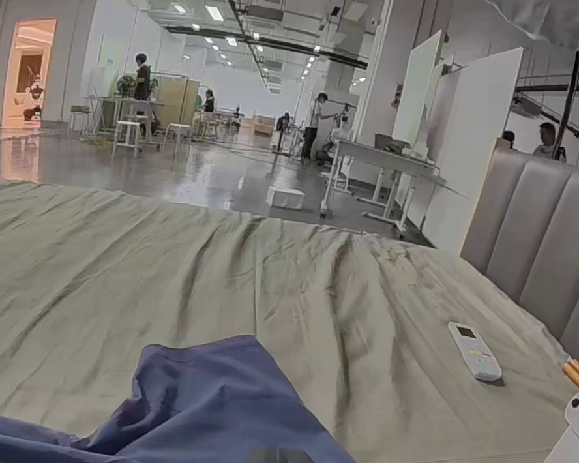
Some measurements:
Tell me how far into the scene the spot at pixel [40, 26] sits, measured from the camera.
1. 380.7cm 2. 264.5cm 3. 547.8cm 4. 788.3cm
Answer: 3
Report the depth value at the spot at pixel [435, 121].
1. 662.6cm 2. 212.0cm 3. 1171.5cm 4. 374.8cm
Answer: 4
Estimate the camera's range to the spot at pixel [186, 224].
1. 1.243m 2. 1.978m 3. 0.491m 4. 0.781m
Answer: 4
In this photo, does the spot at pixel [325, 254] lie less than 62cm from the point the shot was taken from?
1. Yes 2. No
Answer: 2
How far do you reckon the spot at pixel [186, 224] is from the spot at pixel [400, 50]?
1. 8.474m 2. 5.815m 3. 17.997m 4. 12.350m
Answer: 2
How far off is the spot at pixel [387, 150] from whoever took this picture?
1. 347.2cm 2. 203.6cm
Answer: 1
